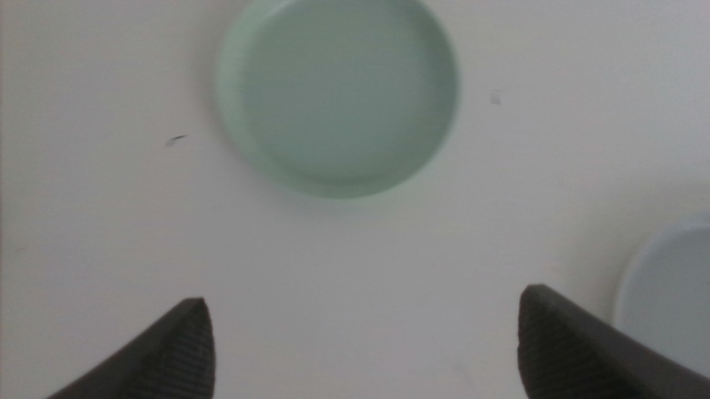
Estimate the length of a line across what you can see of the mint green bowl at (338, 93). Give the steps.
Real size ≈ 19.2 cm
Opposite edges: (217, 99), (457, 99)
Apparent size = 457 - 217 = 240 px
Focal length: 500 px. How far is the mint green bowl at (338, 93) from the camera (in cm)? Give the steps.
Distance from the camera = focal length × real size / apparent size = 500 × 19.2 / 240 = 40.0 cm
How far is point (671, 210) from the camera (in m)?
0.374
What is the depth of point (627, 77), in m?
0.401
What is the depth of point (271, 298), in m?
0.374
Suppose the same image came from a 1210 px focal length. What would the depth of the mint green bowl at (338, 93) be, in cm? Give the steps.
Distance from the camera = focal length × real size / apparent size = 1210 × 19.2 / 240 = 96.8 cm
